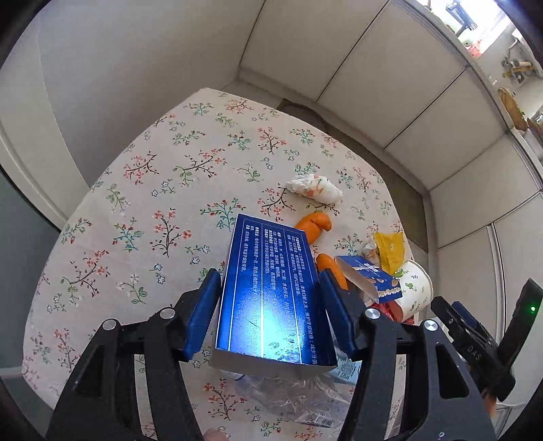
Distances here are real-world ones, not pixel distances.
**Question:** Measure pixel (137, 251) to pixel (255, 115), straight line.
**Answer:** 30.4 centimeters

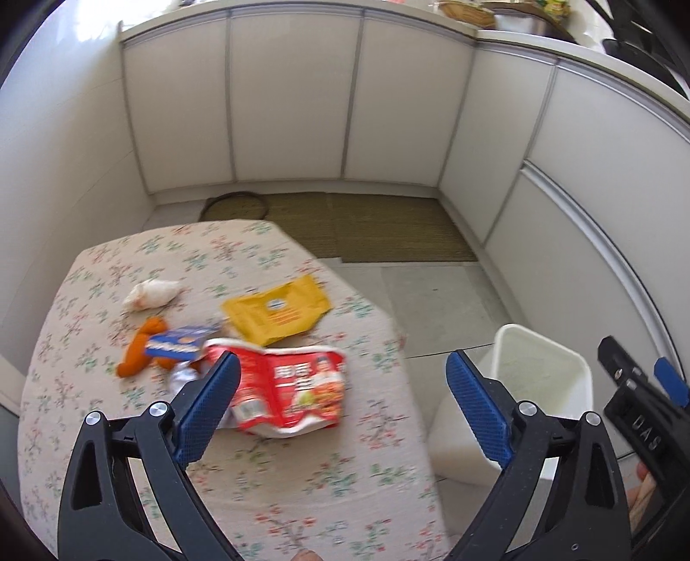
**Question:** Measure pixel (281, 173) to pixel (422, 121), straight line.
**Answer:** 54.4 centimeters

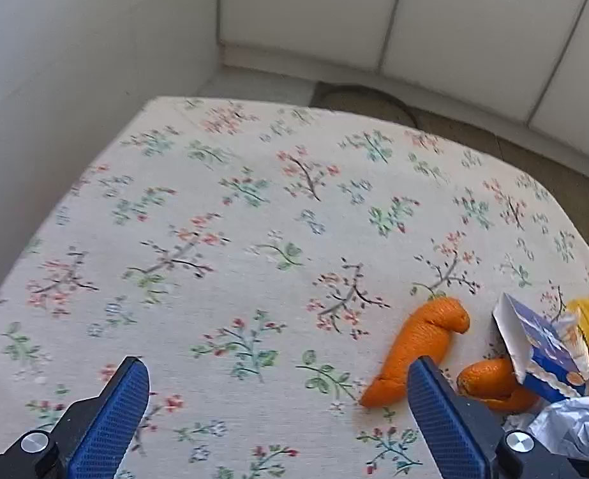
**Question:** Measure pixel (340, 258) to pixel (541, 11), straight line.
**Answer:** 79.6 centimeters

